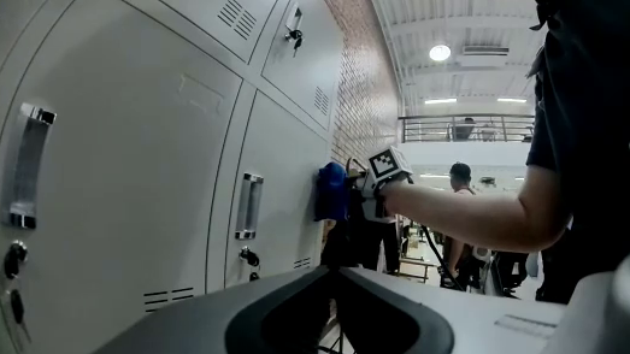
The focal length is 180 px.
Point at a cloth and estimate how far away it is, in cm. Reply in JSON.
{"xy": [331, 192], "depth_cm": 43.1}
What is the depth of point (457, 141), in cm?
423.1
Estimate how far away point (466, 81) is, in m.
3.79
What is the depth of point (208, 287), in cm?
20.1
